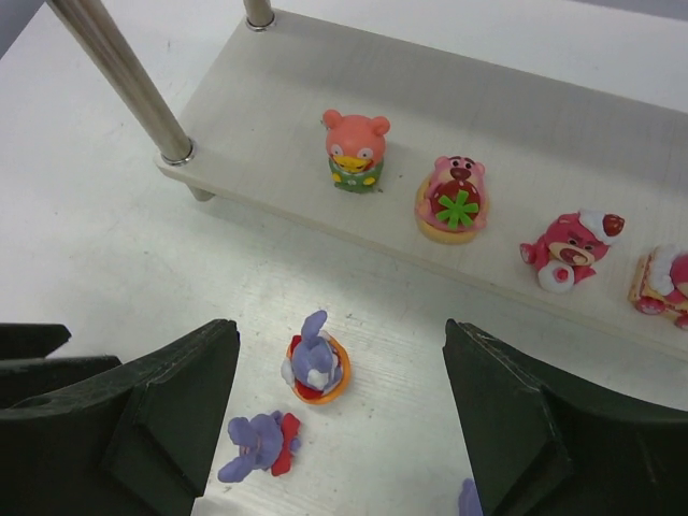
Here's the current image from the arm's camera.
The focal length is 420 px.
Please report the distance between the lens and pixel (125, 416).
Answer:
Depth: 7.3 cm.
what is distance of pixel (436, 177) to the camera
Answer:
Looks like 29.3 cm.
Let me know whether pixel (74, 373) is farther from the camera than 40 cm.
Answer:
No.
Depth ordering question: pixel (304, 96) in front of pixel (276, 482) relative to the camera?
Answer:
No.
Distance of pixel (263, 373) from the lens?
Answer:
That's 34.9 cm.
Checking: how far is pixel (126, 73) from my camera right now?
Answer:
Close to 26.7 cm.
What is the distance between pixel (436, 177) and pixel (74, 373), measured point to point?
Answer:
They're about 25.1 cm apart.
